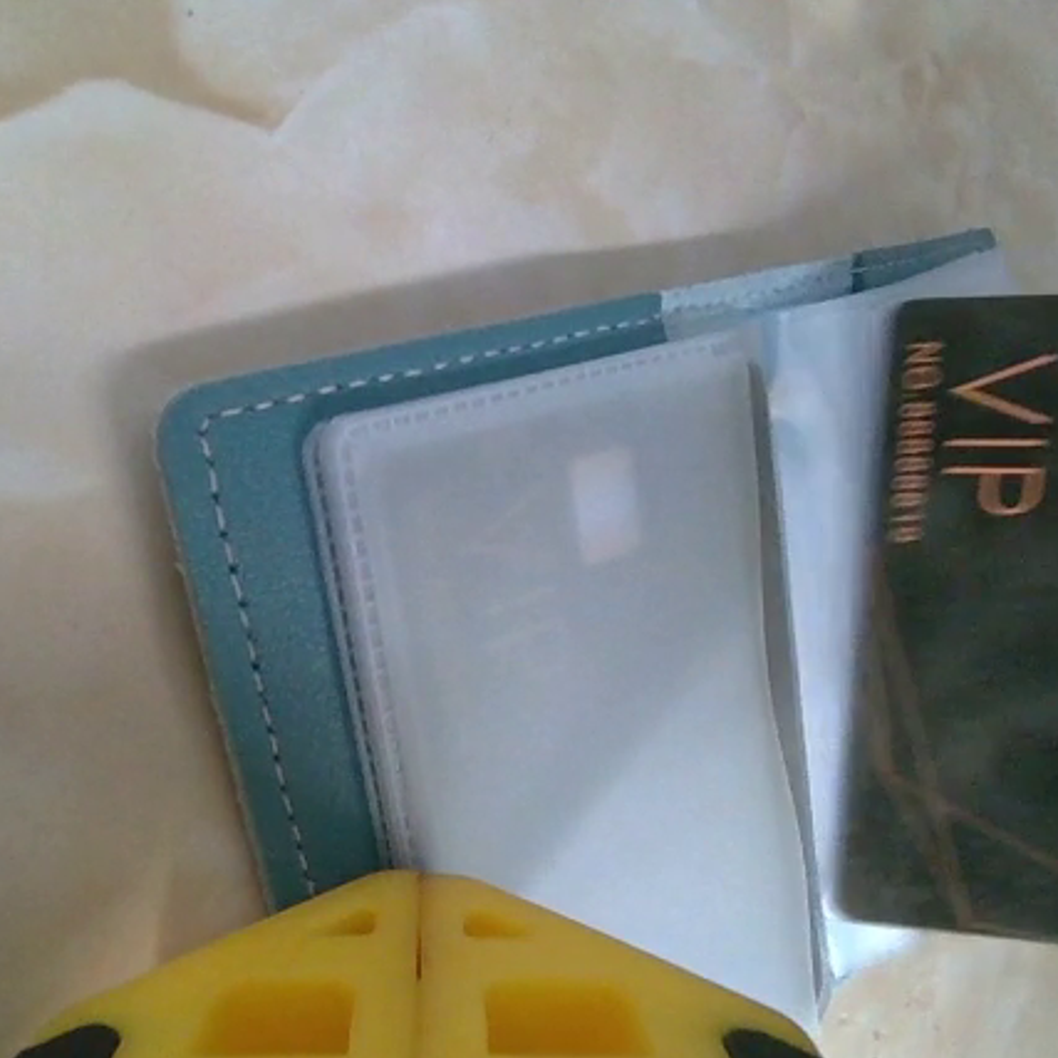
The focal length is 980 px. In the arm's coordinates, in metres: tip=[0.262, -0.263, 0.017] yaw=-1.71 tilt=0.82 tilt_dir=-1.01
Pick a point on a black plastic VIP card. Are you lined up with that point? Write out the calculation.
Black plastic VIP card: at (1034, 625)
Spot straight below the gripper: (382, 912)
Offset right in the picture ≈ 0.070 m
Offset up in the picture ≈ 0.029 m
Picture right, in the arm's axes = (cos(yaw), sin(yaw)) = (cos(-1.71), sin(-1.71)) = (-0.139, -0.990)
Picture up, in the arm's axes = (-sin(yaw), cos(yaw)) = (0.990, -0.139)
Move = offset right × picture right + offset up × picture up = 0.070 × (-0.139, -0.990) + 0.029 × (0.990, -0.139) = (0.019, -0.073) m
Target = tip + move = (0.262, -0.263) + (0.019, -0.073) = (0.281, -0.336) m
Length of the move = √(0.019² + (-0.073)²) = 0.075 m
Lined up (within 0.02 m)? 0.075 ≥ 0.02, so no
